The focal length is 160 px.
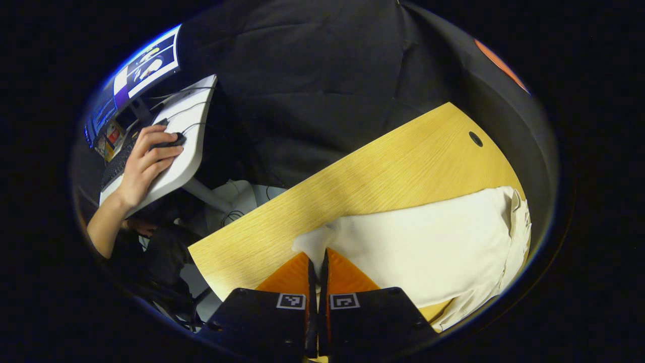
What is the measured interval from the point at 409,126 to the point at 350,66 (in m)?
0.388

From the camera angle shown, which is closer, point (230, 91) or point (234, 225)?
point (234, 225)

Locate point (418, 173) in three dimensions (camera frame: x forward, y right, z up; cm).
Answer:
(20.7, 14.3, 2.0)

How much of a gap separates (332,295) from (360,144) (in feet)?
2.818

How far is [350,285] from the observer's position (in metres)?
0.083

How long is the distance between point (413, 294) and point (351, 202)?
15.8 centimetres

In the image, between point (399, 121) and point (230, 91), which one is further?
point (399, 121)

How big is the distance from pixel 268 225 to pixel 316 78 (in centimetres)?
57.5

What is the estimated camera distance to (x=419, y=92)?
449 millimetres

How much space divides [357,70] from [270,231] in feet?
2.037

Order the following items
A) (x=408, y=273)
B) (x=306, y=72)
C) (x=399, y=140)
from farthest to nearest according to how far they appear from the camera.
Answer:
1. (x=306, y=72)
2. (x=399, y=140)
3. (x=408, y=273)

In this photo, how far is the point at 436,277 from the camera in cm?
13.6

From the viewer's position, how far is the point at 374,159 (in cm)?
21.3

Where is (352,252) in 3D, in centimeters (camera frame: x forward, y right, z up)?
(15.5, 3.3, -8.0)

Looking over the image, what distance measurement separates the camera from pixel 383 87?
49.8 centimetres

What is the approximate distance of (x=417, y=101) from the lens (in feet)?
1.627

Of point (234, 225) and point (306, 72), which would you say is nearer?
point (234, 225)

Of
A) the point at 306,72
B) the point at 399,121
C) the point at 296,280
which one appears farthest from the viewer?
the point at 399,121

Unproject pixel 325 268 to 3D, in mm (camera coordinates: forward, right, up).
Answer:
(107, 3, -71)

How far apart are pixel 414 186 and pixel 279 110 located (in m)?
0.622

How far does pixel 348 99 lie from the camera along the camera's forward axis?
22.23 inches

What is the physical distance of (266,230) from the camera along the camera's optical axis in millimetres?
164

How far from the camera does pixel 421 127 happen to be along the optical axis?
0.262 metres
